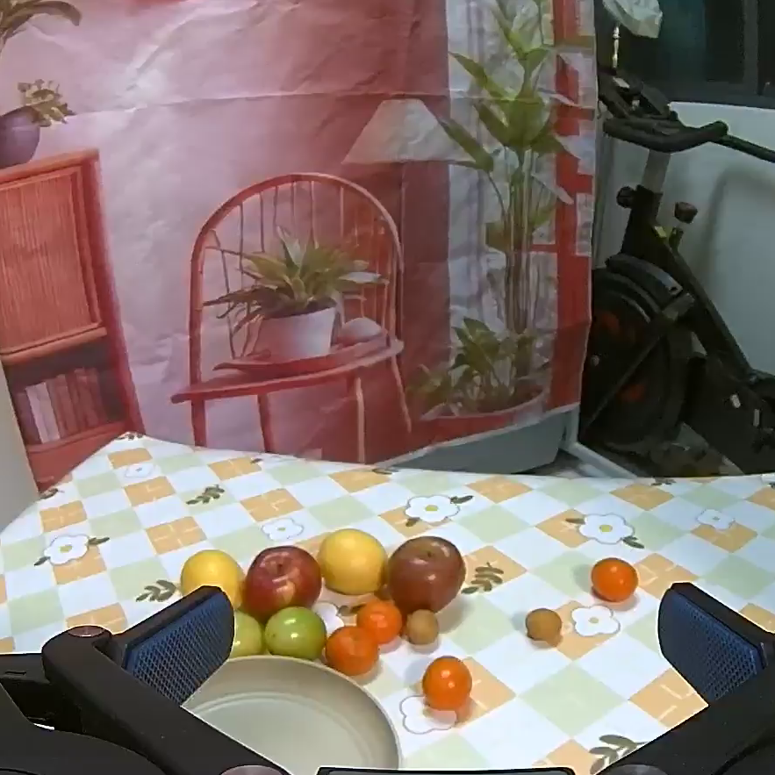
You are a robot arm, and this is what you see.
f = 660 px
If the shiny red apple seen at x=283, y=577 and the small orange seen at x=614, y=577 were swept leftward together in the camera's view, which of the small orange seen at x=614, y=577 or the shiny red apple would be at the back, liable to be bumped from behind?
1: the small orange
2: the shiny red apple
1
If the small orange seen at x=614, y=577 and the shiny red apple exchange spots in this image, where does the shiny red apple sit relative to the small orange seen at x=614, y=577, left or right?
1: left
2: right
2
